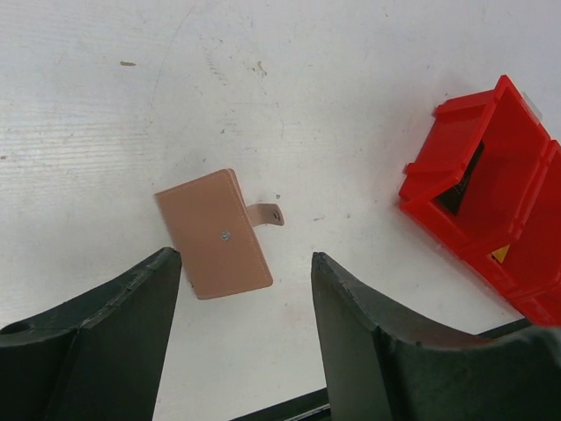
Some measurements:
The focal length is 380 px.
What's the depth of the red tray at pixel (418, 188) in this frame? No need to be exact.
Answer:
45 cm
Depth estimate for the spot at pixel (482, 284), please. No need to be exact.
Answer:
56 cm
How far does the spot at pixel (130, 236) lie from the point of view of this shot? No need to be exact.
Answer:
32 cm
